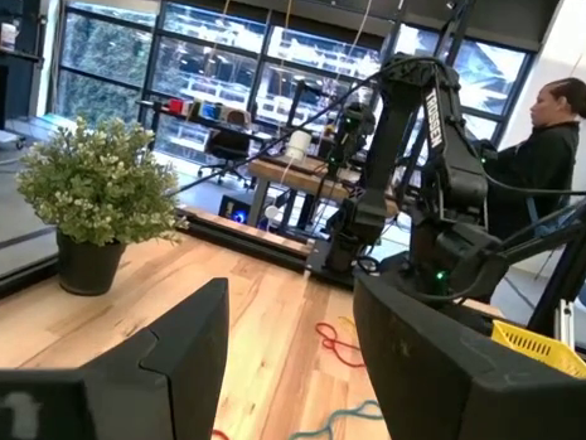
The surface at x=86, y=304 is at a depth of 0.5 meters.
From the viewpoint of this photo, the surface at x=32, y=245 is 2.4 meters away.
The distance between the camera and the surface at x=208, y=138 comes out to 3.8 meters.
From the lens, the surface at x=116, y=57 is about 4.4 meters away.
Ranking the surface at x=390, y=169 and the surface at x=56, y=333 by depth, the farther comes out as the surface at x=390, y=169.
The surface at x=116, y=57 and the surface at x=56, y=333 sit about 4.8 meters from each other.
